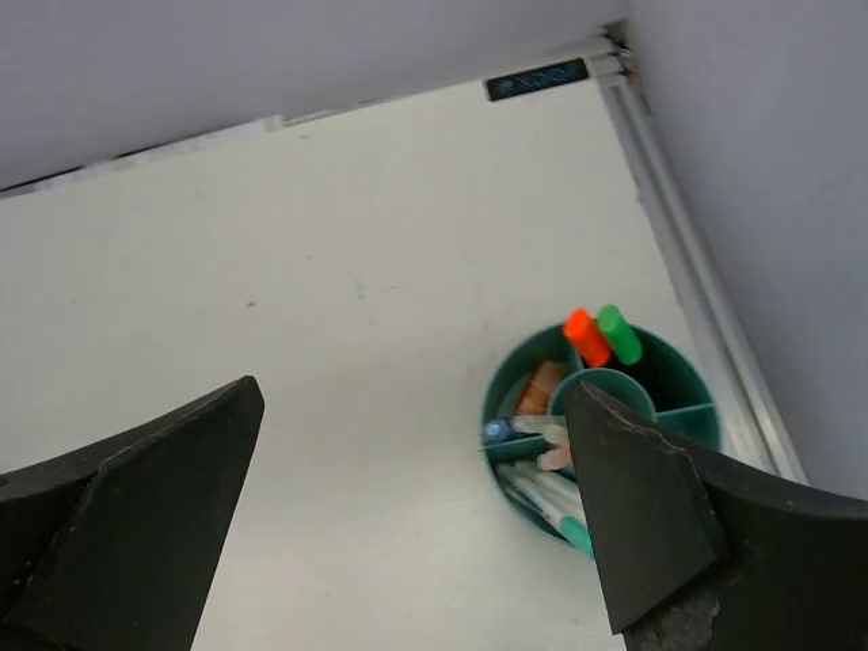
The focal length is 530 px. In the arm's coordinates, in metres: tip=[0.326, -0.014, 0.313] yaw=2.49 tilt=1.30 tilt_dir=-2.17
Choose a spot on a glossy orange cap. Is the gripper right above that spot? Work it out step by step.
Glossy orange cap: pixel (583, 332)
Going straight down, the gripper lands at: (494, 503)
Gap right in the picture ≈ 0.070 m
Gap up in the picture ≈ 0.093 m
Picture right, in the arm's axes = (cos(yaw), sin(yaw)) = (cos(2.49), sin(2.49)) = (-0.795, 0.606)
Picture up, in the arm's axes = (-sin(yaw), cos(yaw)) = (-0.606, -0.795)
Move = gap right × picture right + gap up × picture up = 0.070 × (-0.795, 0.606) + 0.093 × (-0.606, -0.795) = (-0.112, -0.032) m
Target = tip + move = (0.326, -0.014) + (-0.112, -0.032) = (0.214, -0.046) m
Length of the move = √((-0.112)² + (-0.032)²) = 0.116 m
Lined up (within 0.02 m)? 0.116 ≥ 0.02, so no
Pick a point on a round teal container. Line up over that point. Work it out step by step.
Round teal container: pixel (688, 412)
Going straight down, the gripper lands at: (494, 503)
Gap right in the picture ≈ 0.133 m
Gap up in the picture ≈ 0.045 m
Picture right, in the arm's axes = (cos(yaw), sin(yaw)) = (cos(2.49), sin(2.49)) = (-0.795, 0.606)
Picture up, in the arm's axes = (-sin(yaw), cos(yaw)) = (-0.606, -0.795)
Move = gap right × picture right + gap up × picture up = 0.133 × (-0.795, 0.606) + 0.045 × (-0.606, -0.795) = (-0.133, 0.045) m
Target = tip + move = (0.326, -0.014) + (-0.133, 0.045) = (0.193, 0.031) m
Length of the move = √((-0.133)² + 0.045²) = 0.140 m
Lined up to begin with (within 0.02 m)? 0.140 ≥ 0.02, so no
